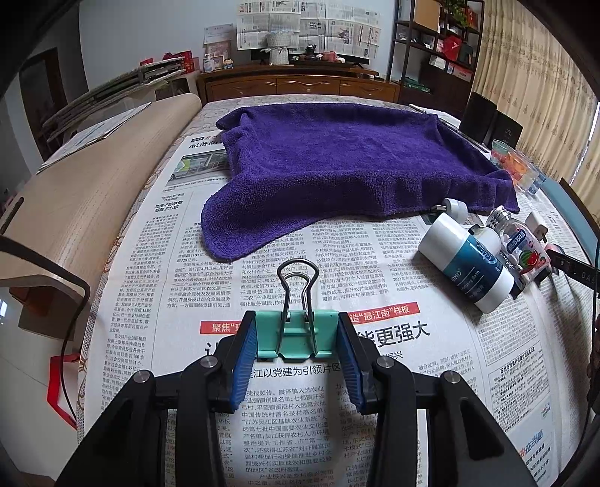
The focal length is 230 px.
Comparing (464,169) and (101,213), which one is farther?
(464,169)

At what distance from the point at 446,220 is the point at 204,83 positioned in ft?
6.870

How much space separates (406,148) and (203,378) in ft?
1.070

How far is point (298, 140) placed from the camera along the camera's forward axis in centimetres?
25.0

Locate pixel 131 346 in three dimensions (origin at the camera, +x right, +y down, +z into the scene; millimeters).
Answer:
(-102, 53, 109)

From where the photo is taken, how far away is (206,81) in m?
1.379

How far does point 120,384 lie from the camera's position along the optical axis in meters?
0.093

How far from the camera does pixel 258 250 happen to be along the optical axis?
0.507 feet

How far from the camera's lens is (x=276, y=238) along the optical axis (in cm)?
16.0

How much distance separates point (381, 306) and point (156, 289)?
0.146 metres

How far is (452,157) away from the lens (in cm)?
26.2

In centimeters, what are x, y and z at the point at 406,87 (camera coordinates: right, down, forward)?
(106.5, -169.0, 157.0)

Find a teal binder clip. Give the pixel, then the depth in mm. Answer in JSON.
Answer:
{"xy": [298, 333], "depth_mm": 107}

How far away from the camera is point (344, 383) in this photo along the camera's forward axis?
104mm

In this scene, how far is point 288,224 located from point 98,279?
16.0cm

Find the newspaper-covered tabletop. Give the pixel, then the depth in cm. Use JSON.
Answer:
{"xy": [437, 346], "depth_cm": 11.3}

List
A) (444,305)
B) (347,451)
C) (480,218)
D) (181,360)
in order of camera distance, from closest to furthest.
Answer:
(347,451), (181,360), (444,305), (480,218)

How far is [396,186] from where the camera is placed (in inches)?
6.29

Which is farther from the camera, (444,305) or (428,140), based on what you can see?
(428,140)
